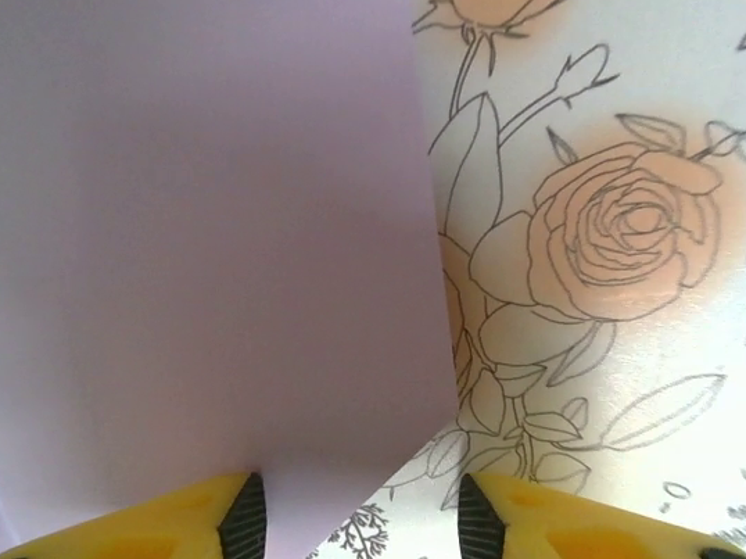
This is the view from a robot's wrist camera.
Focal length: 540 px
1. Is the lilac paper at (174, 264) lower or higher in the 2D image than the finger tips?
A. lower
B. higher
B.
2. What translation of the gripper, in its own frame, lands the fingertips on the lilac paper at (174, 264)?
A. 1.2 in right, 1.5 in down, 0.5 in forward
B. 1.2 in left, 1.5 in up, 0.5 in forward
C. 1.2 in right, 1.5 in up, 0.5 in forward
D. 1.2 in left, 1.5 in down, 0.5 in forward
B.
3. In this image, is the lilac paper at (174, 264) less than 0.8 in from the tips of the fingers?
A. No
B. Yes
A.
